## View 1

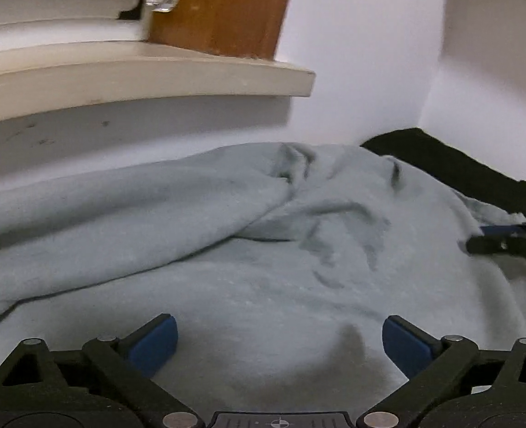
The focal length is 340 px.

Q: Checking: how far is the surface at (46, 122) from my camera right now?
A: The depth at the surface at (46, 122) is 7.6 inches.
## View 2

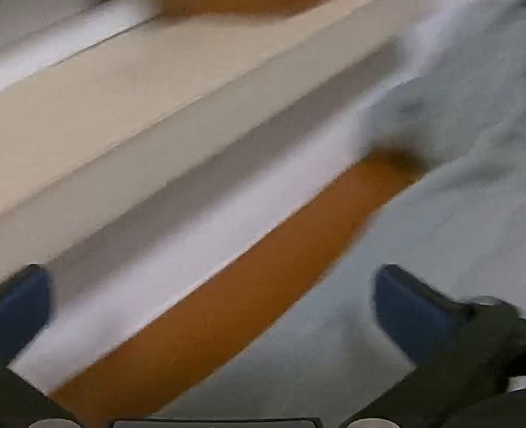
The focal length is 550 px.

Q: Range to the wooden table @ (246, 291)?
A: The range from the camera to the wooden table @ (246, 291) is 10.6 inches.
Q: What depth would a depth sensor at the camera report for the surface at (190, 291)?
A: From where the picture was taken, the surface at (190, 291) is about 10.9 inches away.
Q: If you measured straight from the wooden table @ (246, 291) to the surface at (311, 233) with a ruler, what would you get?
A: The distance separating the wooden table @ (246, 291) and the surface at (311, 233) is roughly 2.1 inches.
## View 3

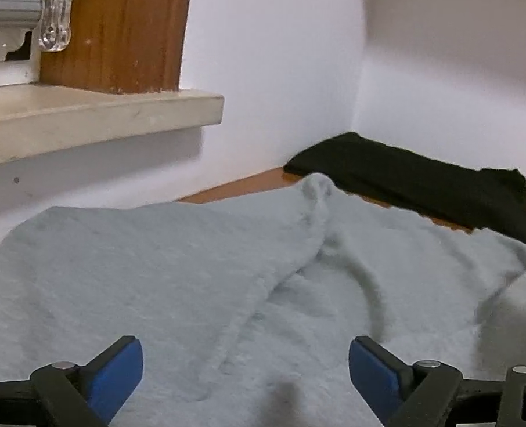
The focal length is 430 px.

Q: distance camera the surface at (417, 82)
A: The depth of the surface at (417, 82) is 31.6 inches.
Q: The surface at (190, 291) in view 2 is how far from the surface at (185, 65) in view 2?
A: In the real scene, the surface at (185, 65) in view 2 and the surface at (190, 291) in view 2 are separated by 4.5 inches, point to point.
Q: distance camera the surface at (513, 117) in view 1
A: The distance between the lens and the surface at (513, 117) in view 1 is 23.6 inches.
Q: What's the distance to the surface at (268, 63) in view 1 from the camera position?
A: Measured from the camera, the surface at (268, 63) in view 1 is 10.9 inches away.
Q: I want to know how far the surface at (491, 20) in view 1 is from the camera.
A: Seen from the camera, the surface at (491, 20) in view 1 lies at a depth of 21.9 inches.
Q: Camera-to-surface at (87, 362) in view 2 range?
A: The camera sees the surface at (87, 362) in view 2 at a depth of 9.5 inches.
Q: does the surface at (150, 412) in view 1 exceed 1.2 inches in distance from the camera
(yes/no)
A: yes
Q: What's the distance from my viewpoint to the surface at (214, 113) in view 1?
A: The range from the camera to the surface at (214, 113) in view 1 is 12.0 inches.
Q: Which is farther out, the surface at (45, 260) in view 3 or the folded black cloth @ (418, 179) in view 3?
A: Between the surface at (45, 260) in view 3 and the folded black cloth @ (418, 179) in view 3, the object deeper in the scene is the folded black cloth @ (418, 179) in view 3.
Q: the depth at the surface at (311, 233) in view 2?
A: The surface at (311, 233) in view 2 has a depth from the camera of 11.8 inches.
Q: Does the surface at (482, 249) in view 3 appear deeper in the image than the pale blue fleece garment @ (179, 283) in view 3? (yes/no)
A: yes
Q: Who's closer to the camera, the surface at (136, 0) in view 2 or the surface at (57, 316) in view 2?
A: Of the surface at (136, 0) in view 2 and the surface at (57, 316) in view 2, the one in front from the camera's view is the surface at (57, 316) in view 2.
